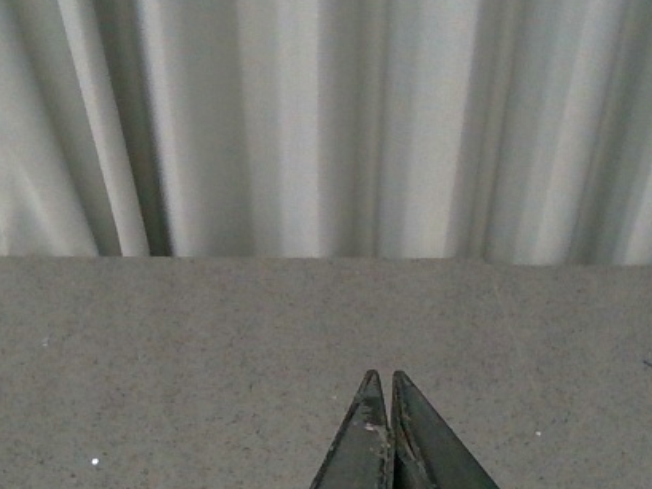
So how far is the spot at pixel 188,69 from the spot at pixel 369,394 (cm)? A rough figure will do.

Just about 54 centimeters.

Which of the spot at pixel 123,144 and the spot at pixel 182,400 is at the greater distance from the camera?

That's the spot at pixel 123,144.

What's the distance from my viewpoint to the spot at pixel 188,69 (cm)? A rough figure will do.

58 centimeters from the camera.

distance from camera to the spot at pixel 139,445 (cm)? A rough figure will do.

It's 45 centimeters away.

What's the distance to the spot at pixel 482,51 from the camera position (cm)? A rough figure will do.

57 centimeters, roughly.

